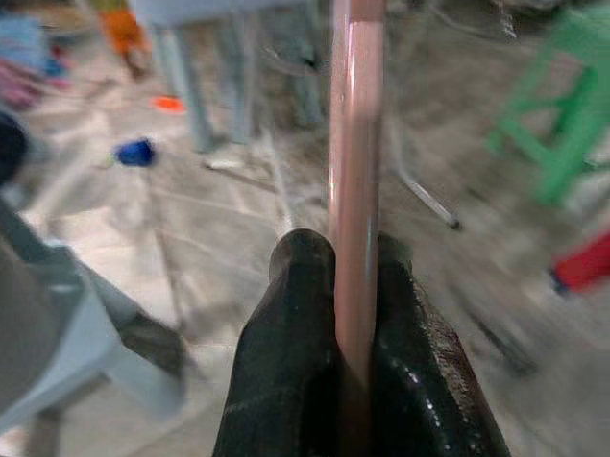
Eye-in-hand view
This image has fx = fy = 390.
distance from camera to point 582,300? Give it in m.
0.940
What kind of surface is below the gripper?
A dirty, greyish floor
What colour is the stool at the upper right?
Green
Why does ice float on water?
Ice floats because it is less dense than liquid water.
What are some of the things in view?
A rod, black gripper fingers, plastic furniture and scattered small objects
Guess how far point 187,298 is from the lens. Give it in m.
0.981
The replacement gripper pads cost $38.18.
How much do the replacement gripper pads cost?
$38.18
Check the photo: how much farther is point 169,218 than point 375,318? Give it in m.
1.087
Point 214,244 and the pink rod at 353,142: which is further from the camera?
point 214,244
